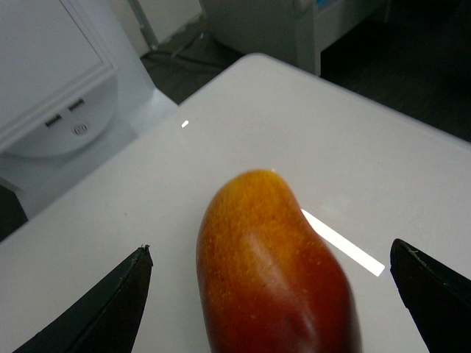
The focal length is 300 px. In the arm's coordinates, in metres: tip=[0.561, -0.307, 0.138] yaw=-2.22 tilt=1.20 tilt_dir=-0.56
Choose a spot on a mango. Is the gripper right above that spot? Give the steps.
Mango: at (272, 272)
Spot straight below the gripper: (274, 264)
Gap right in the image ≈ -0.001 m
Gap up in the image ≈ -0.003 m
Image right, in the arm's axes = (cos(yaw), sin(yaw)) = (cos(-2.22), sin(-2.22)) = (-0.605, -0.797)
Image up, in the arm's axes = (-sin(yaw), cos(yaw)) = (0.797, -0.605)
Move = gap right × image right + gap up × image up = -0.001 × (-0.605, -0.797) + (-0.003) × (0.797, -0.605) = (-0.002, 0.003) m
Target = tip + move = (0.561, -0.307) + (-0.002, 0.003) = (0.559, -0.304) m
Length of the move = √((-0.002)² + 0.003²) = 0.004 m
Lined up (within 0.02 m)? 0.004 < 0.02, so yes
